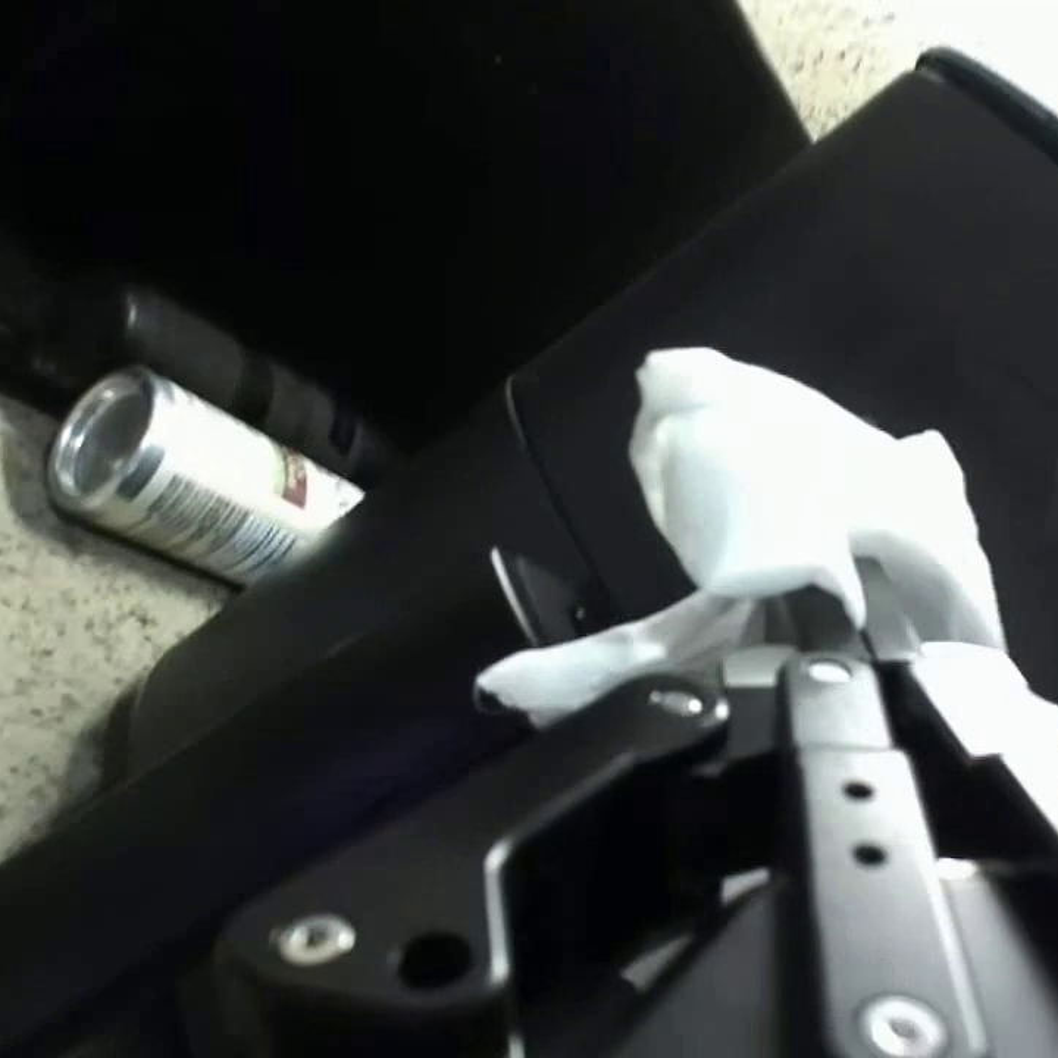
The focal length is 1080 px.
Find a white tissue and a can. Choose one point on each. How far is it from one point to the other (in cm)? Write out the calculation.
White tissue: pixel (786, 490), depth ~ 15.0 cm
Can: pixel (166, 472), depth ~ 35.3 cm
Gap across the image ~ 17.6 cm
Depth gap = 35.3 - 15.0 = 20.3 cm
Total distance = sqrt(gap across the image**2 + depth gap**2) = sqrt(17.6**2 + 20.3**2) = 26.9 cm
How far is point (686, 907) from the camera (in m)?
0.123
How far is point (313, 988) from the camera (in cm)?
8.1
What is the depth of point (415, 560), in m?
0.263
